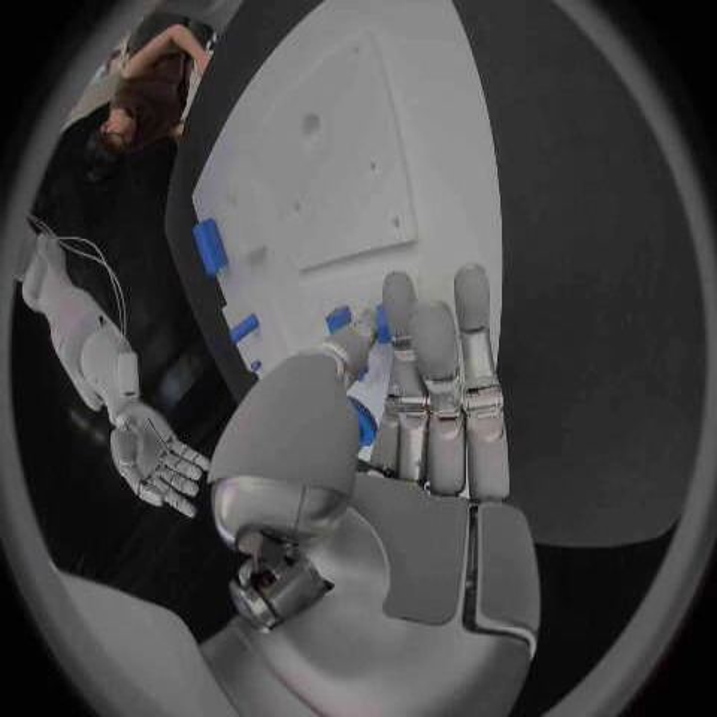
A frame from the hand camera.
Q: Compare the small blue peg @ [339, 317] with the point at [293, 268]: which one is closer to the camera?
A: small blue peg @ [339, 317]
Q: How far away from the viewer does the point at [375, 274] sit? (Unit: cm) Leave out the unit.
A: 14.4
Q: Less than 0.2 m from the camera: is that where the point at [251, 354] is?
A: no
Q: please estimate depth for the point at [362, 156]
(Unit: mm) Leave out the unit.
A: 102
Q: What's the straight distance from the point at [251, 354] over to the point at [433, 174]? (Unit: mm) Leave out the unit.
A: 318
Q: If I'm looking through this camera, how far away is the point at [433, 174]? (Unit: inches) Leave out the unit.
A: 3.7
